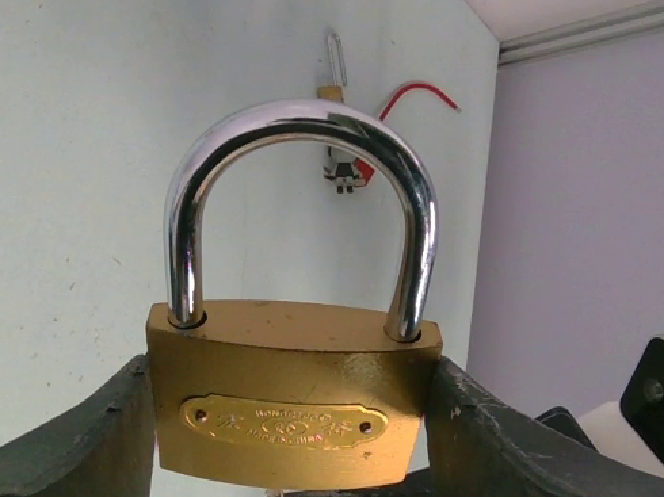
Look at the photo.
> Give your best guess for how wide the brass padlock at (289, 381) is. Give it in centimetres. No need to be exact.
It measures about 6 cm.
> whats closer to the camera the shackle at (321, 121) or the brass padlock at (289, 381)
The shackle is nearer.
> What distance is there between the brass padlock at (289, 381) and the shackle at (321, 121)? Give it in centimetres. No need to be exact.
Roughly 6 cm.
